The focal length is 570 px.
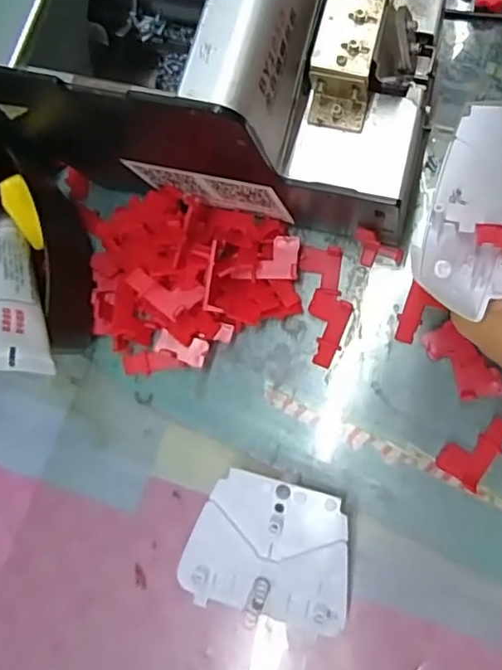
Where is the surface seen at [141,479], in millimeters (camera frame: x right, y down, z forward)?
(-53, 70, 333)

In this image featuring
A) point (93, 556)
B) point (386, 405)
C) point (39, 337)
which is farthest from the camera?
point (93, 556)

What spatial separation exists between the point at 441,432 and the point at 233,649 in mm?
142

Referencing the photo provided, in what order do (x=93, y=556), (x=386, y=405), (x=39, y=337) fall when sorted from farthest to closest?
(x=93, y=556) > (x=386, y=405) > (x=39, y=337)

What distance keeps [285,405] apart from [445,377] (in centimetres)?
8.6

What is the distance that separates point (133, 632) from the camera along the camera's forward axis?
326 millimetres

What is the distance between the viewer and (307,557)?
0.30m

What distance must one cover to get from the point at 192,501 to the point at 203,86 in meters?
0.22

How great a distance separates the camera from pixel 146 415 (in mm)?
334

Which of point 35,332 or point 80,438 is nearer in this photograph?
point 35,332

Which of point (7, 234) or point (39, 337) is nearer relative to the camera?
point (39, 337)

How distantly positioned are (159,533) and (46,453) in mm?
74

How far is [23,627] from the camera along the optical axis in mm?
341

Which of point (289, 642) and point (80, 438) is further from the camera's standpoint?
point (80, 438)

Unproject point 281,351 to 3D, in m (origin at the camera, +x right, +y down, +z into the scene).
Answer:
(0.019, 0.006, 0.319)

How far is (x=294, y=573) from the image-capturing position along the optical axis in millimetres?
299

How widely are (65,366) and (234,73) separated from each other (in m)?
0.21

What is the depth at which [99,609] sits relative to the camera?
13.13 inches

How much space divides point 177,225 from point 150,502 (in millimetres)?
145

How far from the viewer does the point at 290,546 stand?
29.7 centimetres

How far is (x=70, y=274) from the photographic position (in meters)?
0.33

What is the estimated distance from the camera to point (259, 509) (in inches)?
11.80

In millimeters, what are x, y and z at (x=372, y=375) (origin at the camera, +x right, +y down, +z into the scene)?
(67, 19, 306)
